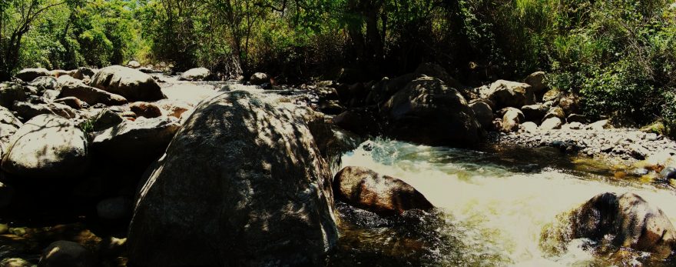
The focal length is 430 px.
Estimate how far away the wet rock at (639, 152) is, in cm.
755.5
